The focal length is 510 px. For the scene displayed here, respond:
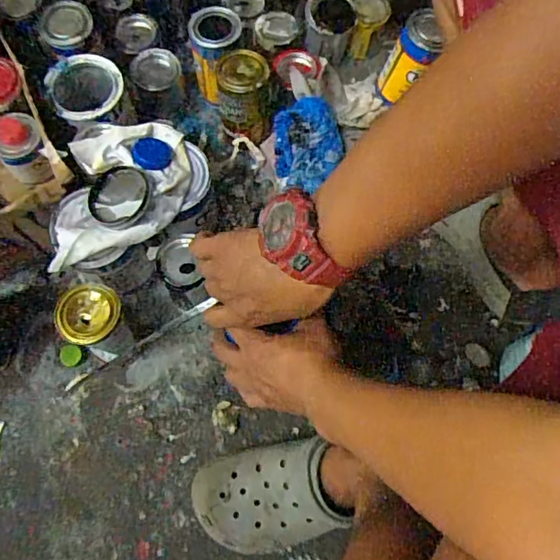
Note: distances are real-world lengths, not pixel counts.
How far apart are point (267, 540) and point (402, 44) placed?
684mm

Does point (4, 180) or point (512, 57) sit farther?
point (4, 180)

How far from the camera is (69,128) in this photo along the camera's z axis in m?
0.689

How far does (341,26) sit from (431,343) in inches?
19.02

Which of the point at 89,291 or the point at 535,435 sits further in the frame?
the point at 89,291

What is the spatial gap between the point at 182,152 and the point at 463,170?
0.441m

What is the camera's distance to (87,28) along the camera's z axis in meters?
0.726

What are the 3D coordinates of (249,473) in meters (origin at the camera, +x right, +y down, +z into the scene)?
(-0.035, 0.227, 0.603)

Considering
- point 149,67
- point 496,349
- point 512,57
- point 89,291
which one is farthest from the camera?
point 149,67

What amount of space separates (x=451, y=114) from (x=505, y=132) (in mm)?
29

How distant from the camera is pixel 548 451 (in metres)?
0.237

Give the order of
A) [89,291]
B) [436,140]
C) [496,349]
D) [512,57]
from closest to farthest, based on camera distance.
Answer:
[512,57]
[436,140]
[89,291]
[496,349]

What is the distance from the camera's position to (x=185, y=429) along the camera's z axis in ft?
2.199

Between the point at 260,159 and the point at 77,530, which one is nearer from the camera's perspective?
the point at 77,530

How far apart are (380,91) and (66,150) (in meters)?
0.479

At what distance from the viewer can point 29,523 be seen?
2.086ft

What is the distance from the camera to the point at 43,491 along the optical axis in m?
0.646

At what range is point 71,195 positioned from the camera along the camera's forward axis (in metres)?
0.627

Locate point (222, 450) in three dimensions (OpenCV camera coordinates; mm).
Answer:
(-73, 218, 656)

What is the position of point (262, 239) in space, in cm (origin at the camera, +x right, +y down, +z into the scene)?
(-1.2, -2.9, 37.2)

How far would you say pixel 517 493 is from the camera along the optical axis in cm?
24.0

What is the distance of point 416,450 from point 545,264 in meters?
0.444

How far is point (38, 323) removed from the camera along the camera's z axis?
70.4 cm
